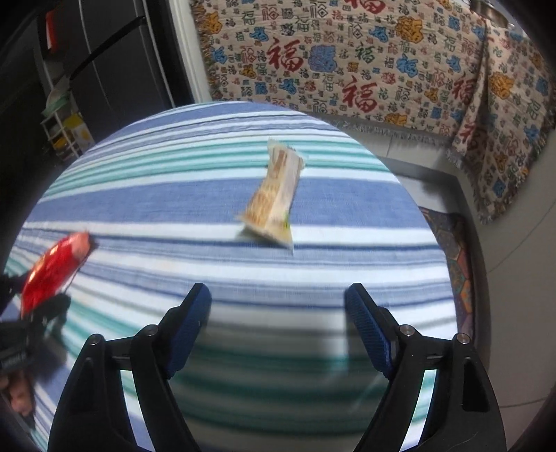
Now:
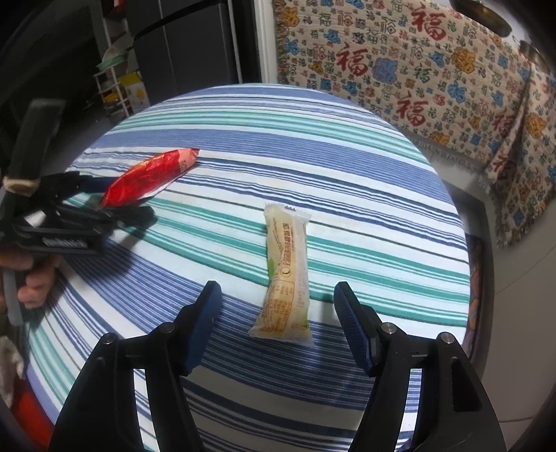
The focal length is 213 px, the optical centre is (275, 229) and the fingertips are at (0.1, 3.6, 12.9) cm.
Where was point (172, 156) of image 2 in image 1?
[65, 248]
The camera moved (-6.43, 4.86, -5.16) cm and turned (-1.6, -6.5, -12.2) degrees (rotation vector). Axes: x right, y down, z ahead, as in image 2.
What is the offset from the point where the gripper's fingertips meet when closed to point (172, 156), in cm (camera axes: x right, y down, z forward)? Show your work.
In image 1: (65, 248)
Lens distortion: too large to triangulate
Depth ≈ 19.7 cm
Right of the camera ≈ -10.9 cm
Down from the camera ≈ -7.6 cm
From the fingertips = (right, down, depth) − fingertips = (-10.9, -7.6, 19.7) − (0.1, 3.6, 12.9) = (-11.0, -11.2, 6.8) cm
Between the fingers? no
